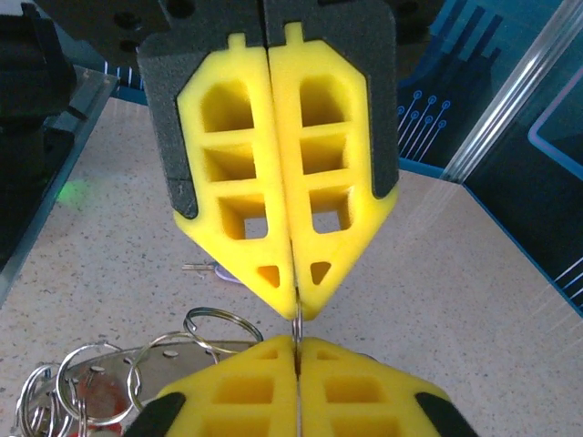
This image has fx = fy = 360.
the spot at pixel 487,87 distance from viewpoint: 72.6 centimeters
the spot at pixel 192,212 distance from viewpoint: 7.9 centimeters
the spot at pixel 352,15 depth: 7.0 centimeters
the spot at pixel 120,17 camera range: 8.6 centimeters
